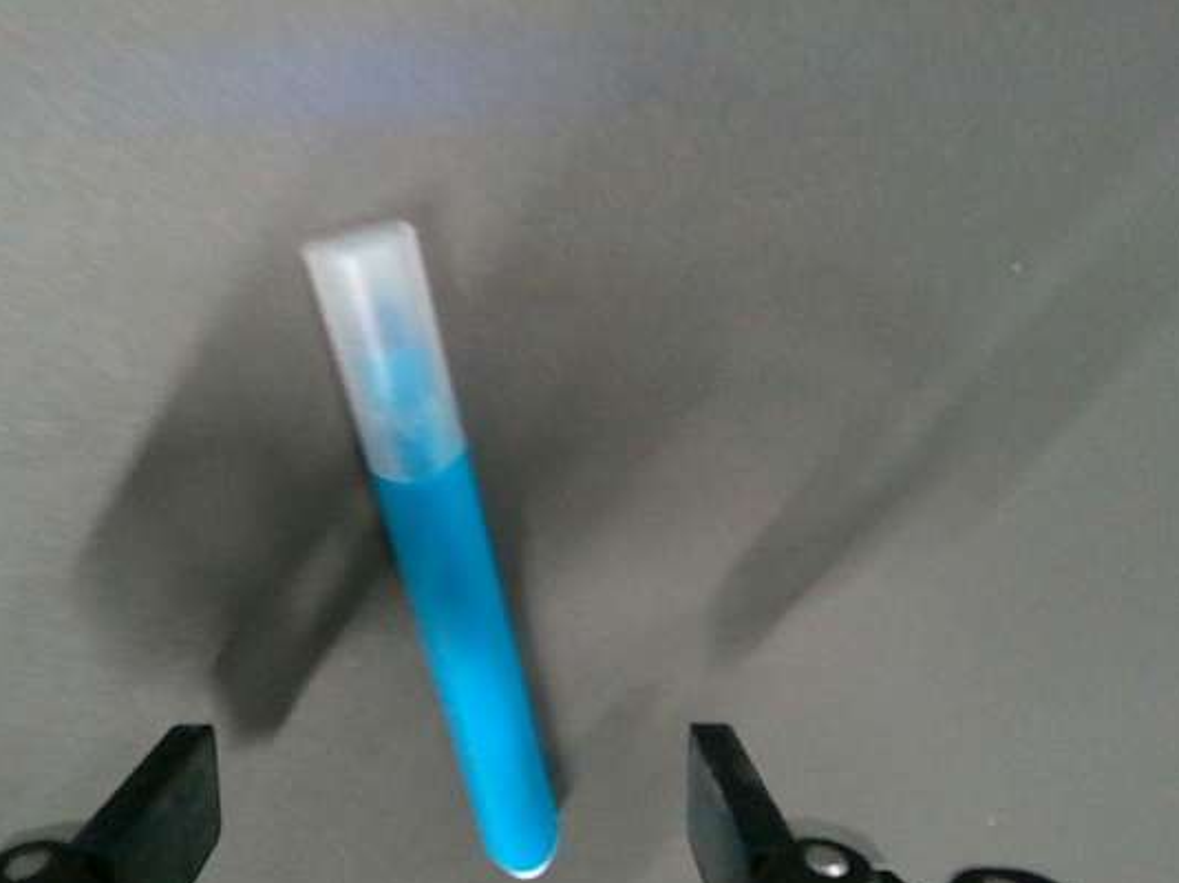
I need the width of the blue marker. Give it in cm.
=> 1.6
